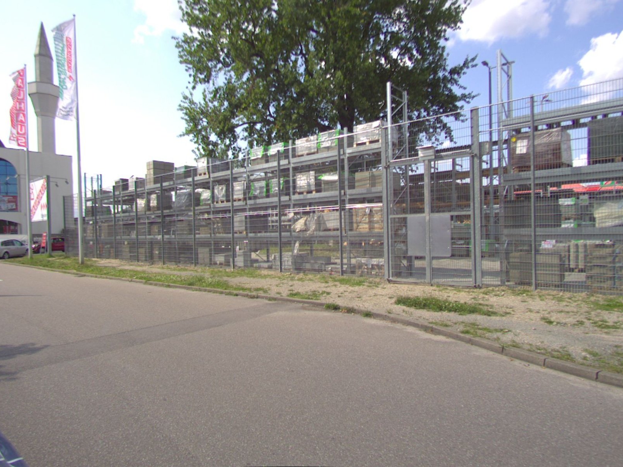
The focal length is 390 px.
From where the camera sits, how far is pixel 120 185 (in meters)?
21.8

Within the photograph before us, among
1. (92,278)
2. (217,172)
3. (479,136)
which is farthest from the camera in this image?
(217,172)

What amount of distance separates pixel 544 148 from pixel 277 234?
807 centimetres

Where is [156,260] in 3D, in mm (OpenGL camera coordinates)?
(-7733, -1324, -18986)

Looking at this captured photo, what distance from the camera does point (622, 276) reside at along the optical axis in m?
8.05

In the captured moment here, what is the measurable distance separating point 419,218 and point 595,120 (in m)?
4.05

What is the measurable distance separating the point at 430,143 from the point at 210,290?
6.73m

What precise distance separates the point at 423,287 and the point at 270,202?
6.73 metres

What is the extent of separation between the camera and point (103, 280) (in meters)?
13.1

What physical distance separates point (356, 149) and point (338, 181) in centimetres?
117

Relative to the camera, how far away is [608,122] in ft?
26.9

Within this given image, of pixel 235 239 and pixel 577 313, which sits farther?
pixel 235 239

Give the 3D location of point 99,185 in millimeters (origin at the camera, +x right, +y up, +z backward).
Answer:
(-13063, 2864, -23332)

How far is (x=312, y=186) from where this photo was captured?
13.0 meters

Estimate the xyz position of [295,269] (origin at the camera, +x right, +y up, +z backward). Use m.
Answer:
(-0.52, -1.16, -12.82)

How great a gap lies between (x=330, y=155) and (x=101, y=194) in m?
15.8

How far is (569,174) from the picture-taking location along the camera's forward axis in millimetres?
8618

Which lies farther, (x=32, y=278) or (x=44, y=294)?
(x=32, y=278)

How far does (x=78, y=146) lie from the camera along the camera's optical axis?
18.3 m

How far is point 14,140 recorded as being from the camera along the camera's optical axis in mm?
22418

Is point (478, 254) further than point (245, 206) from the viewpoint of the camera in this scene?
No

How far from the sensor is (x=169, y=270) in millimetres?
15216

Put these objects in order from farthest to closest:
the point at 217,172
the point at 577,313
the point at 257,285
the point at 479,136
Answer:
the point at 217,172, the point at 257,285, the point at 479,136, the point at 577,313
